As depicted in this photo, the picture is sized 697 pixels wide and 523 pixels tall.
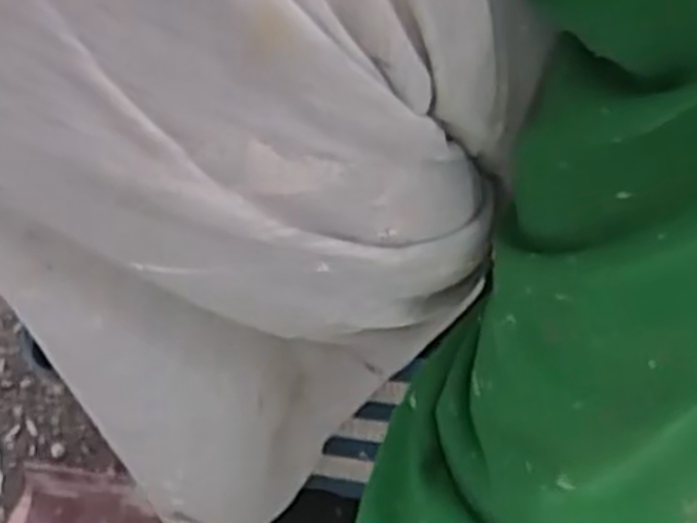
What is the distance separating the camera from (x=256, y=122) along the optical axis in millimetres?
165

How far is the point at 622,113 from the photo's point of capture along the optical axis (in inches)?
7.03

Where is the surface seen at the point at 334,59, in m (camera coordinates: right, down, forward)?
(-0.002, -0.036, 0.157)

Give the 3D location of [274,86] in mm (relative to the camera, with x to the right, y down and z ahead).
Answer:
(-13, -31, 158)

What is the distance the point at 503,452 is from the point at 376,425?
190mm

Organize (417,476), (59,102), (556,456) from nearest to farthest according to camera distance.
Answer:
1. (59,102)
2. (556,456)
3. (417,476)

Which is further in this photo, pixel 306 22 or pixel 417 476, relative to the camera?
pixel 417 476

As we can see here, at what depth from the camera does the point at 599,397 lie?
244mm

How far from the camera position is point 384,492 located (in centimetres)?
34.2

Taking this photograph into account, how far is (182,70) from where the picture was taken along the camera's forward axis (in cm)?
15.0

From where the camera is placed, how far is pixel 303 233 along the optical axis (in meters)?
0.19

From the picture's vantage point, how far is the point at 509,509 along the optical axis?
29.0 cm

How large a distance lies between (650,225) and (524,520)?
123 mm

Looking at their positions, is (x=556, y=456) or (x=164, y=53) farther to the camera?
(x=556, y=456)

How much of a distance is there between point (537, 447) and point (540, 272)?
0.06m

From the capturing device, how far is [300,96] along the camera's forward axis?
162 mm

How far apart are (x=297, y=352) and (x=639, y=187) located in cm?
20.3

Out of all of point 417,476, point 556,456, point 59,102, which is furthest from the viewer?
point 417,476

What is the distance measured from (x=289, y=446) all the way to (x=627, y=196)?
0.788 feet

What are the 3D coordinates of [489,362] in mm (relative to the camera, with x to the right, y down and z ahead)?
(43, 31, 275)

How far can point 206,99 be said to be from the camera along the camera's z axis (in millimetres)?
157

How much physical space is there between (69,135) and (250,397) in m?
0.21
